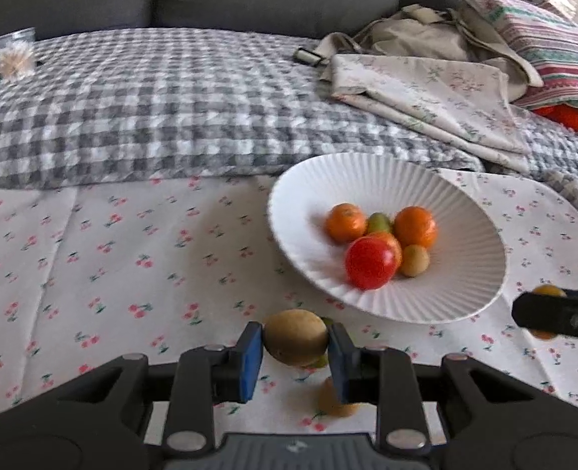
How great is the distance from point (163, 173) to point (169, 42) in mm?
400

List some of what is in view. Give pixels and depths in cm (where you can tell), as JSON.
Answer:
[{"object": "small tan fruit", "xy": [335, 401]}, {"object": "brown kiwi", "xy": [296, 339], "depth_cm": 13.4}, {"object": "cherry-print tablecloth", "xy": [50, 268], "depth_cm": 27.3}, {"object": "green fruit", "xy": [324, 360]}, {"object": "red tomato", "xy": [370, 263], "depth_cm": 25.4}, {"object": "white ribbed bowl", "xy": [461, 217], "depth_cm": 34.2}]

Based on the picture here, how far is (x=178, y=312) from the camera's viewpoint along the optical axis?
26.2cm

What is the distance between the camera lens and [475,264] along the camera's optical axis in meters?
0.297

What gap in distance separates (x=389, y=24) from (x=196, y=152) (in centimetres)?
56.2

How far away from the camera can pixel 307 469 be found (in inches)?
2.08

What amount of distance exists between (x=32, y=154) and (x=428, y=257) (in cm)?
41.1

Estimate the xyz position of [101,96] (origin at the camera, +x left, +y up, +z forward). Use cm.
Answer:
(21.6, 16.1, 37.1)

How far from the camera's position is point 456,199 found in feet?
1.167

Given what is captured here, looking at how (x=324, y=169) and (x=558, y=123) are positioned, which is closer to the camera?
(x=324, y=169)

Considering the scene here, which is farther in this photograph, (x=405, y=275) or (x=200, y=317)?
(x=405, y=275)

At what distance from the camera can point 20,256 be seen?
0.275m

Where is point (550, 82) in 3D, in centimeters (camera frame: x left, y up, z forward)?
(-47.6, 28.3, 51.8)

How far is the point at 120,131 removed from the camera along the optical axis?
14.08 inches

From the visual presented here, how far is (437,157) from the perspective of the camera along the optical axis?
1.409ft

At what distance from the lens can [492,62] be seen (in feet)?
1.760

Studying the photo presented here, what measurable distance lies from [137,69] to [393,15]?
0.629m

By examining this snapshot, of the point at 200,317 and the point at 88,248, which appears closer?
the point at 200,317
